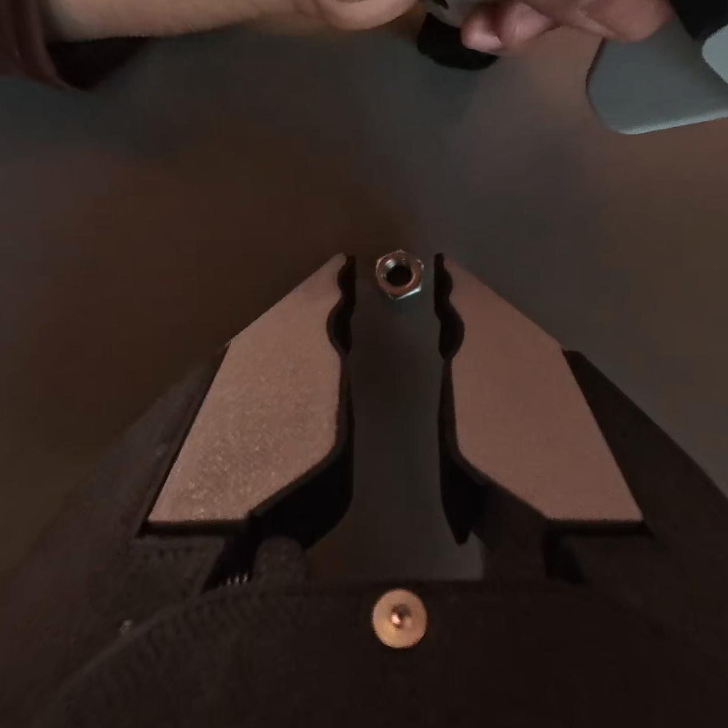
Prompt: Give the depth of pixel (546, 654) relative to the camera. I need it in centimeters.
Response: 5.1 centimeters

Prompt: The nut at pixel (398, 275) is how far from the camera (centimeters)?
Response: 15.9 centimeters

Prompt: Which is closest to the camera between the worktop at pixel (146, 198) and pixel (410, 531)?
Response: pixel (410, 531)

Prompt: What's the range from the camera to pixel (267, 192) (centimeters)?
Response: 17.3 centimeters

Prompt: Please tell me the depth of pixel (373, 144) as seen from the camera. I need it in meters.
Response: 0.170 meters

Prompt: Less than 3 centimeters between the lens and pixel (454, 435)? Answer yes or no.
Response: no

